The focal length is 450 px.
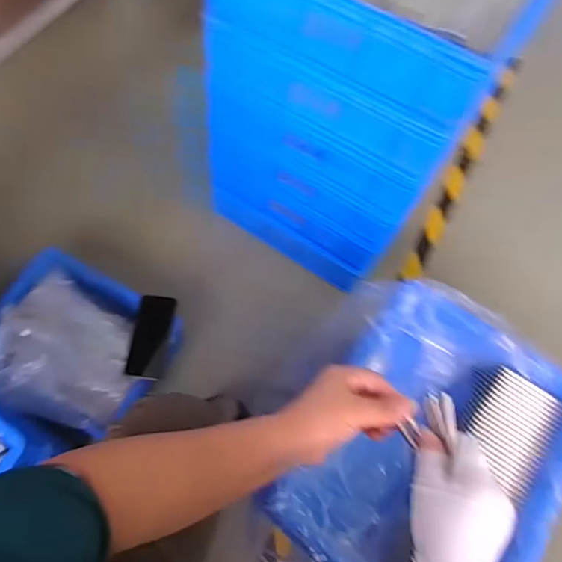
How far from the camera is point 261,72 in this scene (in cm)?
70.1

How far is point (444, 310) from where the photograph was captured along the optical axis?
0.718 metres

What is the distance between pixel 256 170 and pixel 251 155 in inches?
1.56

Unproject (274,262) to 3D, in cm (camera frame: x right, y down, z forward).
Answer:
(-2.2, -4.0, 95.0)

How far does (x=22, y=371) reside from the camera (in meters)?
0.650

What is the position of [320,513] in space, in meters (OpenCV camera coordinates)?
(0.049, 0.331, 0.667)

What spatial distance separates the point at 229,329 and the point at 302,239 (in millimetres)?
243

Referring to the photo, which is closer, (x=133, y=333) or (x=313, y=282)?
(x=133, y=333)

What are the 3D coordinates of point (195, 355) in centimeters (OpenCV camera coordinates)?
(-18.1, 15.0, 90.0)

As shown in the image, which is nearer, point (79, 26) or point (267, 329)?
point (267, 329)

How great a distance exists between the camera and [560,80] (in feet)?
5.973

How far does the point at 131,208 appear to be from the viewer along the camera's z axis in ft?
3.398

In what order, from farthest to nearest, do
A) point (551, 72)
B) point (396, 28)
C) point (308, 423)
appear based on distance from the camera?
1. point (551, 72)
2. point (396, 28)
3. point (308, 423)

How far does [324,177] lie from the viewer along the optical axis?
80.3 cm

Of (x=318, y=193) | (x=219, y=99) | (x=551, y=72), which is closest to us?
(x=219, y=99)

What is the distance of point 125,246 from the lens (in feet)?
3.372

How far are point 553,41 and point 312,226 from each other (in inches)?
57.21

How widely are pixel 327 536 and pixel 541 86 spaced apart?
1866 mm

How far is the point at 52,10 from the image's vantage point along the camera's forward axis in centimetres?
138.4

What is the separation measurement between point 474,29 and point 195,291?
66.3 centimetres

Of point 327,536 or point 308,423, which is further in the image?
point 327,536

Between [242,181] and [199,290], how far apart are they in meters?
0.250

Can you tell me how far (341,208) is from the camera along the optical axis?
0.842 m
